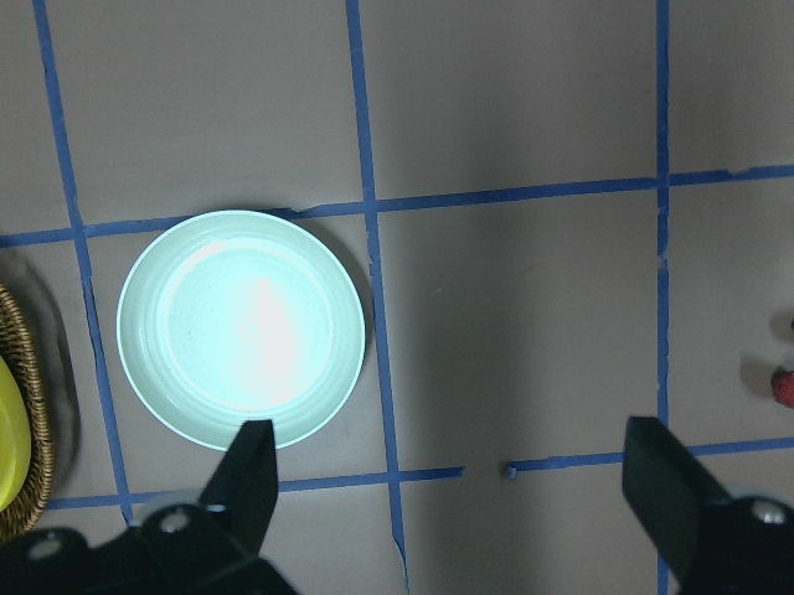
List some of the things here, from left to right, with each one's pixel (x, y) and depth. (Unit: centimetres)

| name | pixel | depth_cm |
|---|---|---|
| yellow oval object | [15, 433] | 45.9 |
| brown wicker basket | [17, 348] | 46.6 |
| light green plate | [228, 319] | 47.8 |

